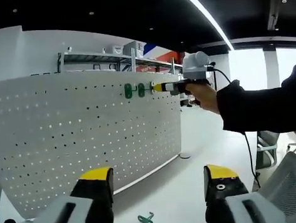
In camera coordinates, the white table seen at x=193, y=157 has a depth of 55.6 centimeters.
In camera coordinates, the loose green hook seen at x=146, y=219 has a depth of 24.2 centimeters.
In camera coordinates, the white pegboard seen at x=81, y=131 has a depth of 29.9 centimeters.
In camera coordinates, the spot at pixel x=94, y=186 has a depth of 7.8 centimeters.
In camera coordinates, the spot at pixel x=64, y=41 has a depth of 210.2 centimeters.
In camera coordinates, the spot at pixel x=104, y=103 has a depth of 33.8 centimeters.
